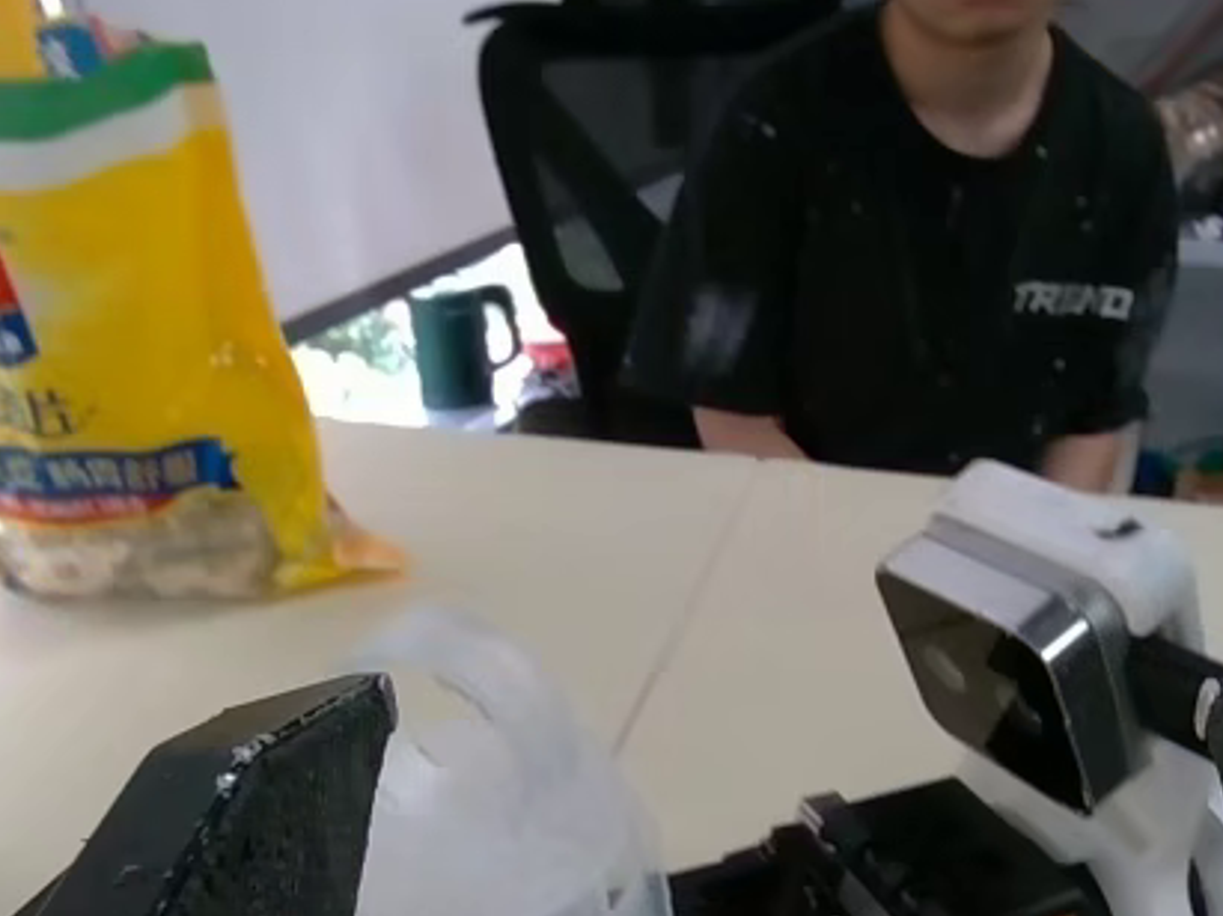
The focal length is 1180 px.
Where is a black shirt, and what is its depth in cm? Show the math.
Pixel: (909, 242)
Opposite edges: (683, 191), (1166, 293)
Apparent size = sqrt((1166 - 683)**2 + (293 - 191)**2) = 494 px
True size ~ 41.8 cm
Distance from the camera = focal length * true size / apparent size = 1180 * 41.8 / 494 = 99.8 cm
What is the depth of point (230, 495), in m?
0.53
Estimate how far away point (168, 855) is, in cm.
6.8
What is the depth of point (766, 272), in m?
0.93
